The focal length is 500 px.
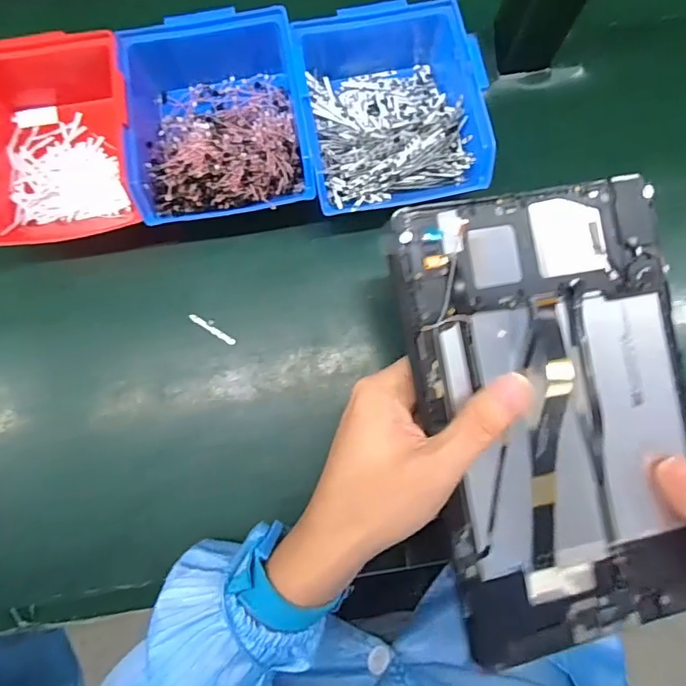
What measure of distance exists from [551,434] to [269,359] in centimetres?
19.3

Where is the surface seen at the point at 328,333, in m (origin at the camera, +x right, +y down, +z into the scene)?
(-0.011, -0.009, 0.368)

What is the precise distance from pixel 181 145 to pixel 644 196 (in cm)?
30.2

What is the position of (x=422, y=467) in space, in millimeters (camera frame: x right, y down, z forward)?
(38, 58, 245)

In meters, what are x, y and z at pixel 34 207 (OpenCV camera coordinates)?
(-0.235, -0.105, 0.375)

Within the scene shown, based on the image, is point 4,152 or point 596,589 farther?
point 4,152

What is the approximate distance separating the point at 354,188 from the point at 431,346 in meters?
0.149

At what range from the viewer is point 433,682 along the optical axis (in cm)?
37.0

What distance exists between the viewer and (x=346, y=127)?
37.8cm

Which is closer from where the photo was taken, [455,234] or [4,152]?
[455,234]

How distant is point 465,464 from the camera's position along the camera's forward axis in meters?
0.243

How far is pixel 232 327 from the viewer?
1.214ft

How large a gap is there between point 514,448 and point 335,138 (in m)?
0.246

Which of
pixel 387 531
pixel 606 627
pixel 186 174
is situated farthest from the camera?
pixel 186 174

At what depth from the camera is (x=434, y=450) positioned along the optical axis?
0.245 metres

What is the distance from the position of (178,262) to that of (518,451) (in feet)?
0.884

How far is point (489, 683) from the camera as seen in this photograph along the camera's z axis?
0.391m

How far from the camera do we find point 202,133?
0.357m

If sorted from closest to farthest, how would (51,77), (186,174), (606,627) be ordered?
(606,627), (186,174), (51,77)

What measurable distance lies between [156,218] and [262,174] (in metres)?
0.081

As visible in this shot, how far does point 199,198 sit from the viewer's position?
0.344 meters

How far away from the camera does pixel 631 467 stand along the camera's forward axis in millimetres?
289

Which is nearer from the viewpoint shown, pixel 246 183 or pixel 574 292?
pixel 574 292
